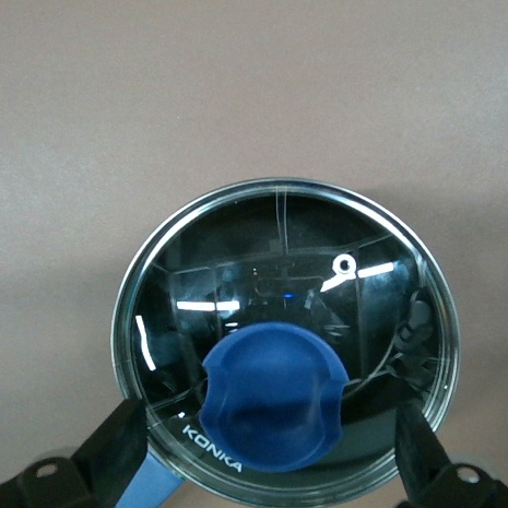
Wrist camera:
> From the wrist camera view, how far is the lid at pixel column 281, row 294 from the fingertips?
About 5.7 centimeters.
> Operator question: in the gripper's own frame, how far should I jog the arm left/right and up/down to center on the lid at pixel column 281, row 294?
Right: 0.3 centimeters, then up: 4.7 centimeters.
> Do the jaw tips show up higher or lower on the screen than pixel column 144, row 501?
Higher.
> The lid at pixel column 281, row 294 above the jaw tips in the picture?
Yes.
